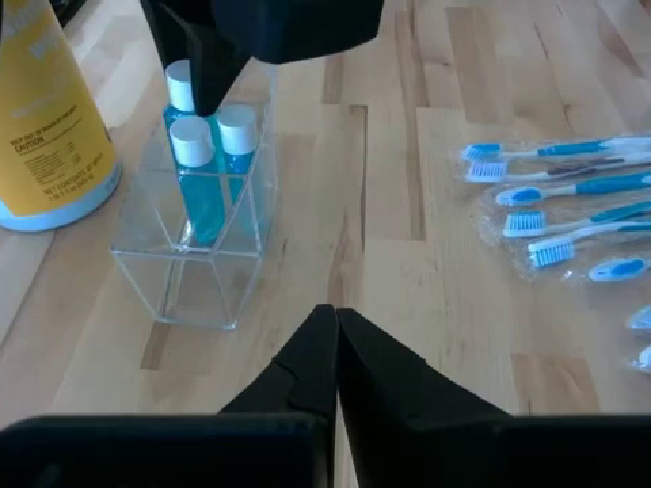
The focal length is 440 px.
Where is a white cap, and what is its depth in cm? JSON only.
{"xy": [235, 115], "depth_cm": 25.1}
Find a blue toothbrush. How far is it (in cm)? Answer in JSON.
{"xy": [624, 269], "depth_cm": 27.6}
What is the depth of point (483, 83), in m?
0.42
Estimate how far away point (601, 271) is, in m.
0.28
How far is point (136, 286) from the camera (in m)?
0.29
